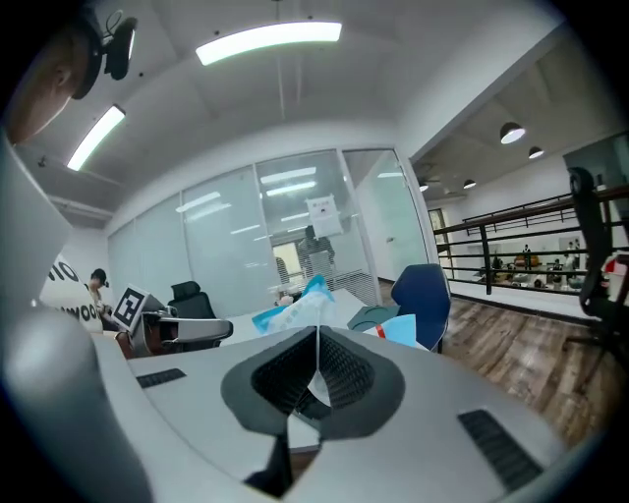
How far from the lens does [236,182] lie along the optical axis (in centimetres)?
155.6

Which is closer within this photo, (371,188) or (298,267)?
(298,267)

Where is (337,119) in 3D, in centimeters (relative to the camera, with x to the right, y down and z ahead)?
(30.1, -195.1, 174.6)

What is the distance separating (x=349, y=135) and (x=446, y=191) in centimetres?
335.0

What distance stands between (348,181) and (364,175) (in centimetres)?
30.6

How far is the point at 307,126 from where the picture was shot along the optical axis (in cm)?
169.1

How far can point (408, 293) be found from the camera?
34.64 inches

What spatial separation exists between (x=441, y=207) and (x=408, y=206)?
10.946 feet

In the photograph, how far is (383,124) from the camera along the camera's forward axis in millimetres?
1829

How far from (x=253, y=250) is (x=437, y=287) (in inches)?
65.58

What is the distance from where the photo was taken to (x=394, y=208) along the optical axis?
183.4 cm

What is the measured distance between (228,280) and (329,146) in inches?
81.69

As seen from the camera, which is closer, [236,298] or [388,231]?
[236,298]

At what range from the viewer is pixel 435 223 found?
3.927 metres

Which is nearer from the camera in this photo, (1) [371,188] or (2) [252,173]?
(2) [252,173]

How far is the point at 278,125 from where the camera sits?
5.391ft

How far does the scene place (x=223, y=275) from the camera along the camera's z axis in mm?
1502

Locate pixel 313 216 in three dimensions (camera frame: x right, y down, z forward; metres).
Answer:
(-0.048, -0.395, 1.656)

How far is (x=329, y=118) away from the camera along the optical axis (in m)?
1.732

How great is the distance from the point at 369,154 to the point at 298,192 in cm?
121.5

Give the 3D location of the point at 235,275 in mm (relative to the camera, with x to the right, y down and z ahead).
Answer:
(-916, 274, 1521)
